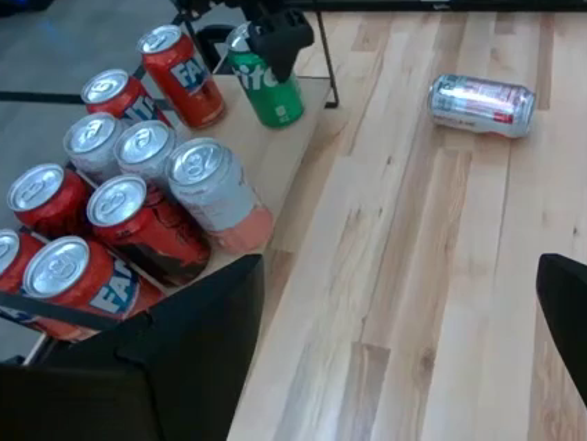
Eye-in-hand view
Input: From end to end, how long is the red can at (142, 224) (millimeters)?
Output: 127 mm
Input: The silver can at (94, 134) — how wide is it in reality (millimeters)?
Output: 59 mm
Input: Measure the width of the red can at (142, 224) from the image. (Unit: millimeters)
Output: 60 mm
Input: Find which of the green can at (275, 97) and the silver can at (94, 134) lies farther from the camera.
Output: the green can
